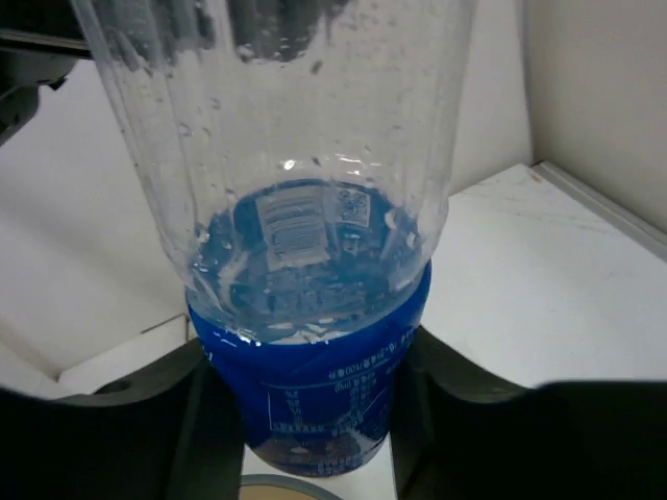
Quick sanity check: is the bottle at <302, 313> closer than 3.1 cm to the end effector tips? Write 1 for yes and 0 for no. 0
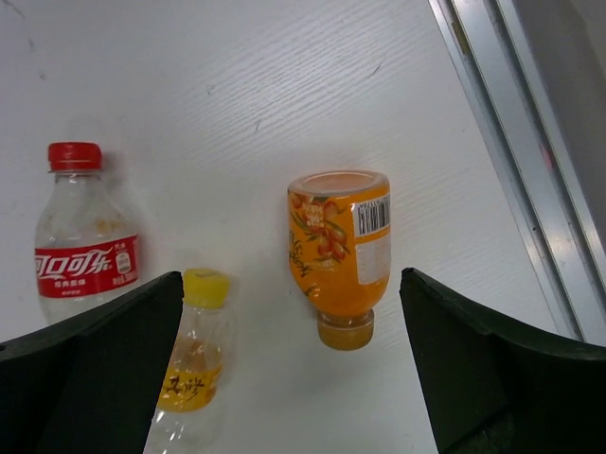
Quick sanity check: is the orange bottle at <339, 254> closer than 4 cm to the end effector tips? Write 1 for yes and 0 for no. 0
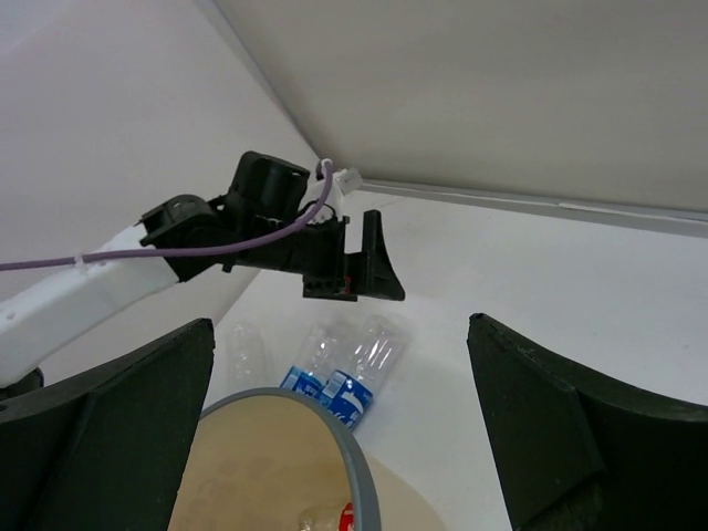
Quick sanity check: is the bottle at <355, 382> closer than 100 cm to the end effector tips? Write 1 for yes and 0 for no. 1
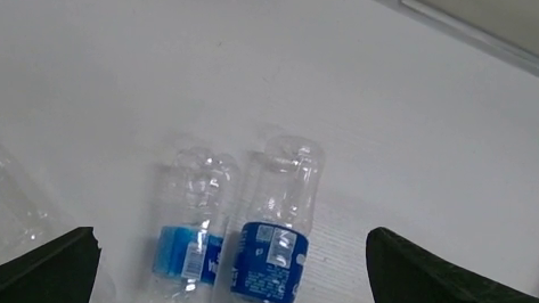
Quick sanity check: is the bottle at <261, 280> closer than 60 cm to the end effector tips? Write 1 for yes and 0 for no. 1
